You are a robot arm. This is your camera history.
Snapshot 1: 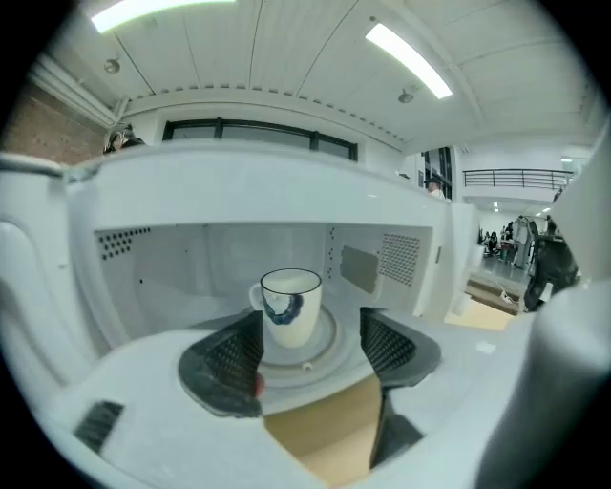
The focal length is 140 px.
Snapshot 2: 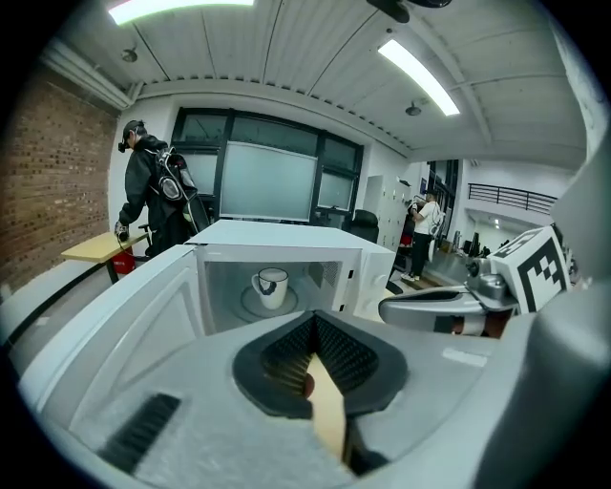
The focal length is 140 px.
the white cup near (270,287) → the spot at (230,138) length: 268.1 cm
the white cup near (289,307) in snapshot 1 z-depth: 14.6 cm
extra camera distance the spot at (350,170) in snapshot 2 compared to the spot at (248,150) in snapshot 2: 68.5 cm
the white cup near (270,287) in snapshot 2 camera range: 33.0 cm
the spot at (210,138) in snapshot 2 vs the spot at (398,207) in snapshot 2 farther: the spot at (398,207) in snapshot 2
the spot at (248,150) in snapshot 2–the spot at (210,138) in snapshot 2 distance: 69.5 cm
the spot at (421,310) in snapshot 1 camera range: 16.5 cm
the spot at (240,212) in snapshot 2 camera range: 226.1 cm
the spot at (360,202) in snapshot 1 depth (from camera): 8.6 cm
